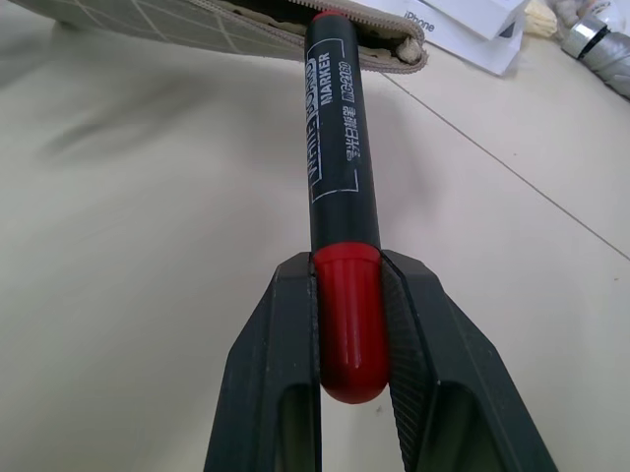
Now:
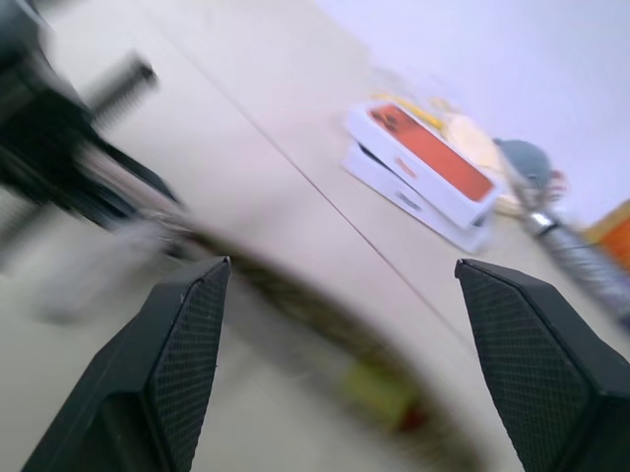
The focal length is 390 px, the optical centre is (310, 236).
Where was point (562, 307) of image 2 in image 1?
on the gripper
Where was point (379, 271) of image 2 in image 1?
[391, 94]
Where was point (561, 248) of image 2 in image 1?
[610, 61]
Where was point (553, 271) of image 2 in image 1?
[601, 91]
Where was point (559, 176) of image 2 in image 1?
out of view
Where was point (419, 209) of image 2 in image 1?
[433, 28]
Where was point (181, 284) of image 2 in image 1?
on the gripper
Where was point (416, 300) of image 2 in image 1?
[439, 122]
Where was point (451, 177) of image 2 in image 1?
out of view
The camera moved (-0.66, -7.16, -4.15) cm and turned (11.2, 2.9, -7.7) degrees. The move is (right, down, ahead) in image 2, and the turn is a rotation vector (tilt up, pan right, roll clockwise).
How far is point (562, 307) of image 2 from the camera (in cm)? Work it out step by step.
Match in image 1: it moves with the camera, so can't triangulate
Depth by eye: about 7.0 cm
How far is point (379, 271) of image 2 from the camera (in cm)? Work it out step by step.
Match in image 1: (391, 94)
Lens distortion: small
With the camera's turn undone = (391, 94) rotated by (-11.2, -2.9, 7.7) degrees = (380, 186)
Shift in y = 186 - 271 = -85 px
Pixels from centre = 186 - 236 = -50 px
Depth = (focal length * move down - pixels from centre * move ahead) / shift = (390 * (-7.16) - (-50) * (-4.15)) / (-85) = (-2792.4 - 207.5) / (-85) = -2999.9 / (-85) = 35.3 cm
